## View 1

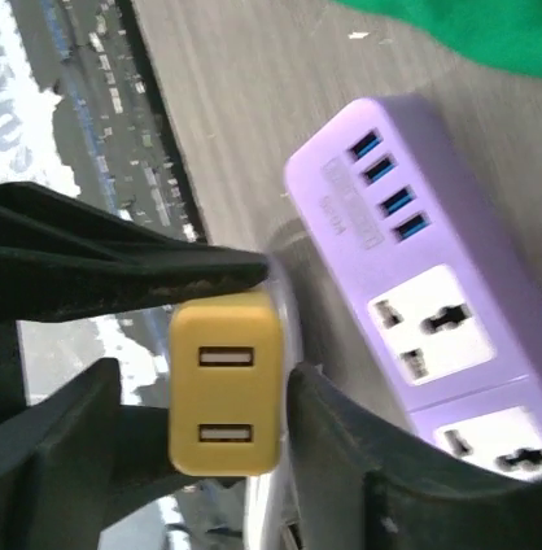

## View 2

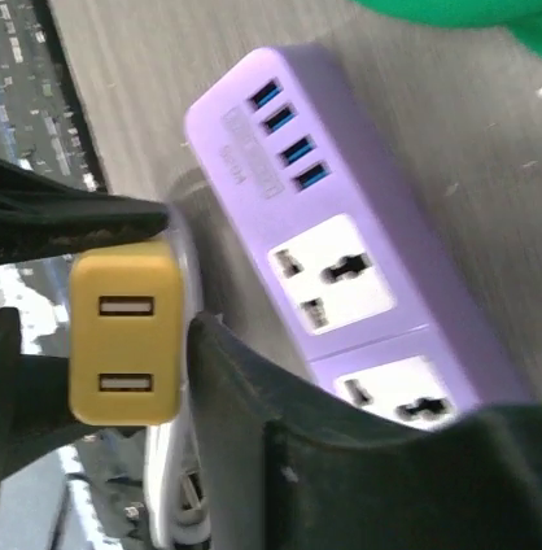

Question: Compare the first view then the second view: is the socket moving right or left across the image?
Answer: Left.

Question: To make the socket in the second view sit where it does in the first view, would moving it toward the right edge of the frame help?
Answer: Yes.

